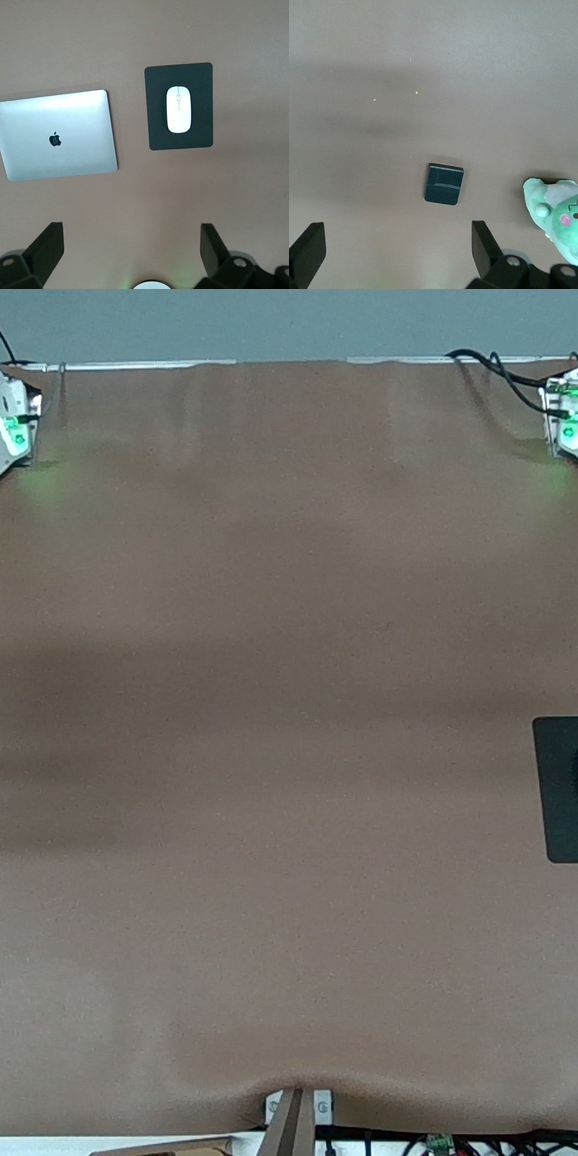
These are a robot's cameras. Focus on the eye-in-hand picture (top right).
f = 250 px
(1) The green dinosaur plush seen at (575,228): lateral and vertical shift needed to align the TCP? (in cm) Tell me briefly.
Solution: Go 25 centimeters right and 10 centimeters down.
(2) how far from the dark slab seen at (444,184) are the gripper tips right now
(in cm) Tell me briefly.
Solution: My estimate: 37 centimeters.
